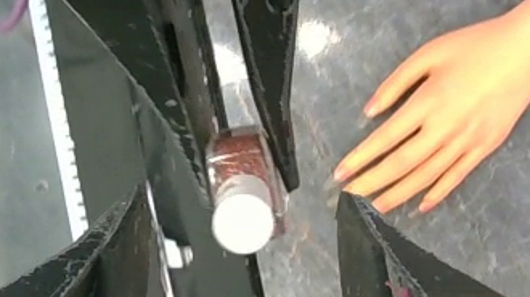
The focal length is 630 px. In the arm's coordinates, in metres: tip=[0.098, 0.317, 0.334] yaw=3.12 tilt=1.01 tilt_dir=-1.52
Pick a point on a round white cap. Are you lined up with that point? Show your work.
Round white cap: pixel (244, 215)
Where the gripper would land if lowered vertically: (252, 209)
Gap right in the image ~ -0.002 m
Gap up in the image ~ -0.001 m
Image right, in the arm's axes = (cos(yaw), sin(yaw)) = (cos(3.12), sin(3.12)) = (-1.000, 0.022)
Image up, in the arm's axes = (-sin(yaw), cos(yaw)) = (-0.022, -1.000)
Move = gap right * image right + gap up * image up = -0.002 * (-1.000, 0.022) + (-0.001) * (-0.022, -1.000) = (0.002, 0.001) m
New position = tip + move = (0.098, 0.317) + (0.002, 0.001) = (0.100, 0.318) m
Distance to move = sqrt(0.002**2 + 0.001**2) = 0.002 m
Lined up (within 0.02 m)? 0.002 < 0.02, so yes
